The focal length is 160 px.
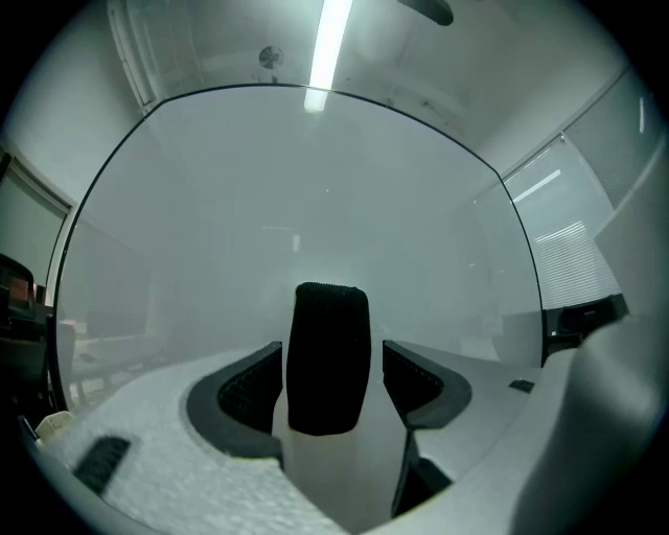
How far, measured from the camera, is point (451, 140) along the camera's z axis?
0.327 metres
